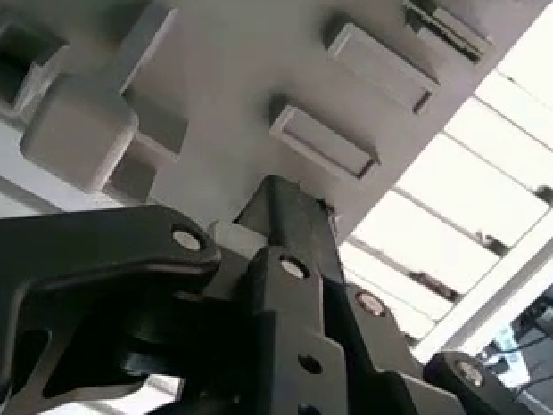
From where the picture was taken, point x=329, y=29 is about 34 cm away.
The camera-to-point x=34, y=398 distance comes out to 10 cm.
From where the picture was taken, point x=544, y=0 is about 34 cm away.
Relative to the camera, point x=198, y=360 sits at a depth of 11 cm.
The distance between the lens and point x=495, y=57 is 35 cm.
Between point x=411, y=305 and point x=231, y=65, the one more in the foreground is point x=231, y=65.
